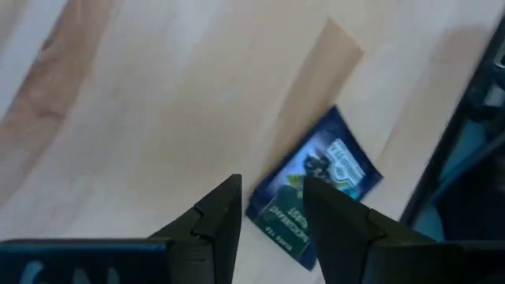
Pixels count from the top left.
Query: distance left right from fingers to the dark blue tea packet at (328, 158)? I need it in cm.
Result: 3.2 centimetres to the right.
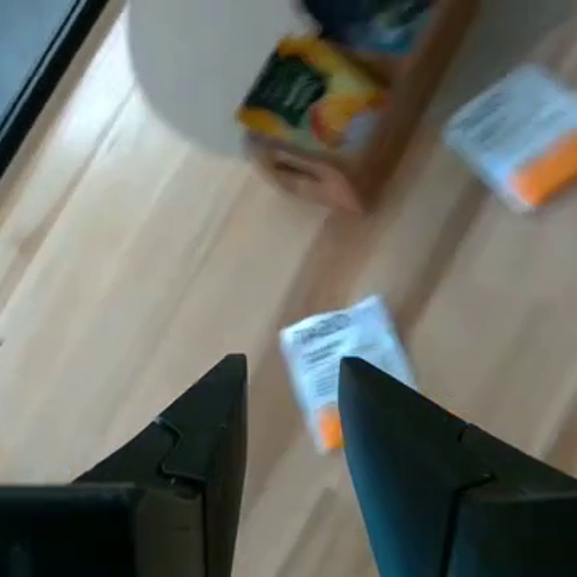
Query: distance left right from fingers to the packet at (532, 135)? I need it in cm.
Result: 15.6 centimetres to the right.
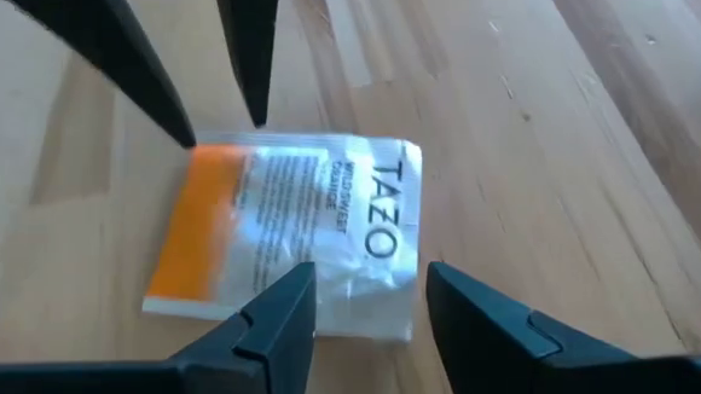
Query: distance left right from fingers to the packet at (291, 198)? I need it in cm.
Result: 2.7 centimetres to the left.
